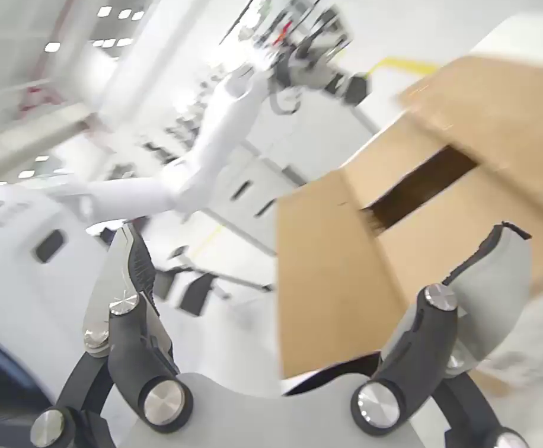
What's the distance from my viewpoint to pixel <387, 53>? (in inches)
96.6

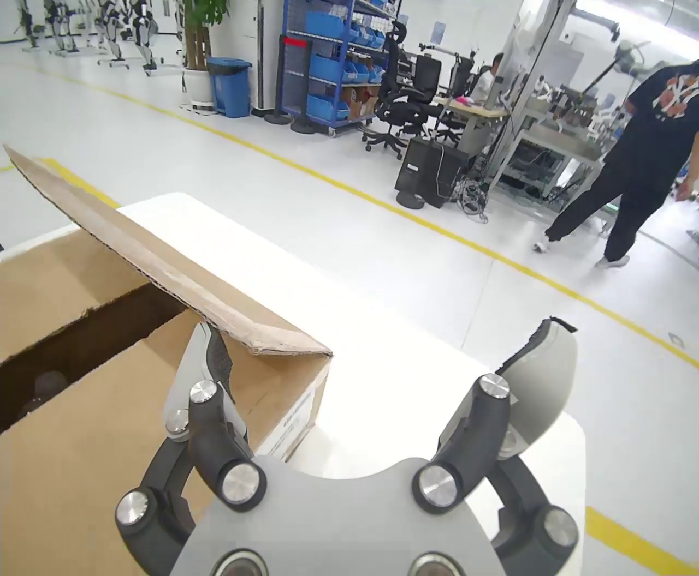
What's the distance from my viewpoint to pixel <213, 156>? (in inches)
85.7

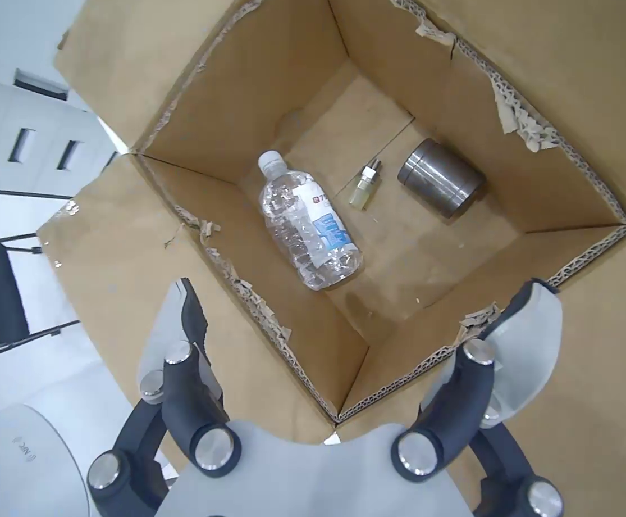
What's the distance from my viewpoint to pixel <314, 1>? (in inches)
9.2

